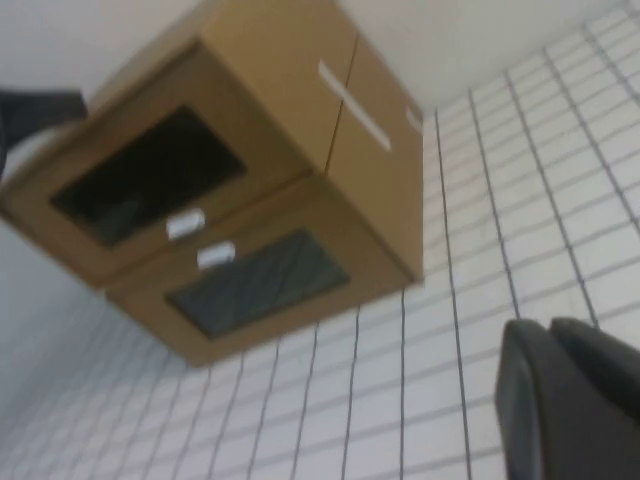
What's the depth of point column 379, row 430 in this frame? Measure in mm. The distance from the camera to point column 379, row 430 is 441 mm.
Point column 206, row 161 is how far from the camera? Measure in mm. The camera is separated from point column 206, row 161 by 480 mm.
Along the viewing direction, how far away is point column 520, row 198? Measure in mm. The distance from the camera to point column 520, row 198 comes out to 528 mm.
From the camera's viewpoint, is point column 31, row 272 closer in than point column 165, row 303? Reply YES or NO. NO
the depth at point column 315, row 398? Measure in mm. Relative to the camera, point column 315, row 398 sits at a depth of 513 mm.
